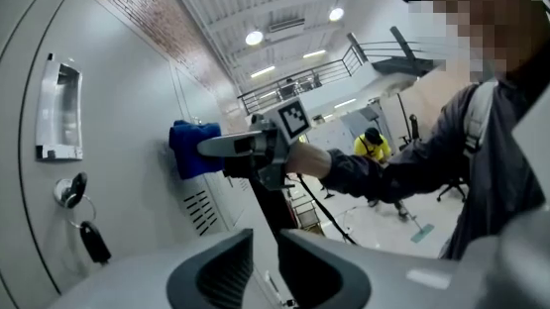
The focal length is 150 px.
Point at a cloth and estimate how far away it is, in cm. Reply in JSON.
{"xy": [191, 147], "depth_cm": 18.9}
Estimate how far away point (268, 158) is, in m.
0.244
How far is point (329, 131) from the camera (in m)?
3.925
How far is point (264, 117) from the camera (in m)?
0.262
